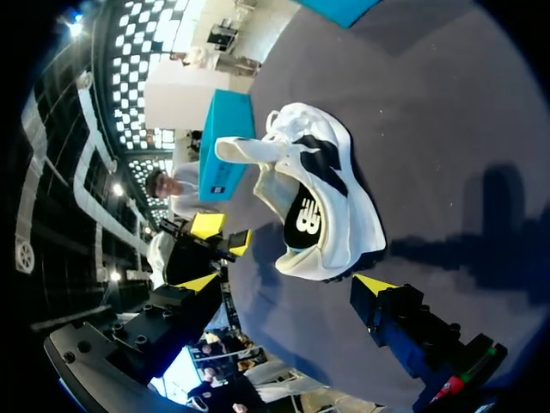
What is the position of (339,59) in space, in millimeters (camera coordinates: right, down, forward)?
(92, -263, 222)

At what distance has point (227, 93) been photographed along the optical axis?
545 mm

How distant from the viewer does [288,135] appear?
221 millimetres

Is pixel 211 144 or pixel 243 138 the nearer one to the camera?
pixel 243 138

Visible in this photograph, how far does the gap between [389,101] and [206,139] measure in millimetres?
804

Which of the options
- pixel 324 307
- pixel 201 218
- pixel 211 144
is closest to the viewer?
pixel 201 218

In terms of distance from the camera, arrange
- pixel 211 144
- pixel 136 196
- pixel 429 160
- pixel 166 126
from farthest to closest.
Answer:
pixel 136 196 → pixel 166 126 → pixel 211 144 → pixel 429 160

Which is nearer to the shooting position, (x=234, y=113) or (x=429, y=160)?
(x=429, y=160)

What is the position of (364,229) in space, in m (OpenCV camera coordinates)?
(0.089, 0.020, 0.194)

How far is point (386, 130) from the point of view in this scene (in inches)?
7.17

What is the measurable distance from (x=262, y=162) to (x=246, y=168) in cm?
43.0

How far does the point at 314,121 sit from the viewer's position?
0.23 metres

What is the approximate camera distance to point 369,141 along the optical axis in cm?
20.5

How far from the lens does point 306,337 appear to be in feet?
1.06

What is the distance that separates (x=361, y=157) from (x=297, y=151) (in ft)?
0.29

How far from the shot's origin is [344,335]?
0.780 feet

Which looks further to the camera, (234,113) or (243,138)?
(234,113)

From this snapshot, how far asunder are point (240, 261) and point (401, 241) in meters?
0.63

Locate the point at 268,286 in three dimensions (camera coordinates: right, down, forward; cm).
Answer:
(-5.1, 20.8, 46.8)

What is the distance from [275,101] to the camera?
0.41m

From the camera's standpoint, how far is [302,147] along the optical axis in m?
0.21

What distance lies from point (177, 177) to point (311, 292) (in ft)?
3.82

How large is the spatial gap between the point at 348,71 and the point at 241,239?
0.30 metres
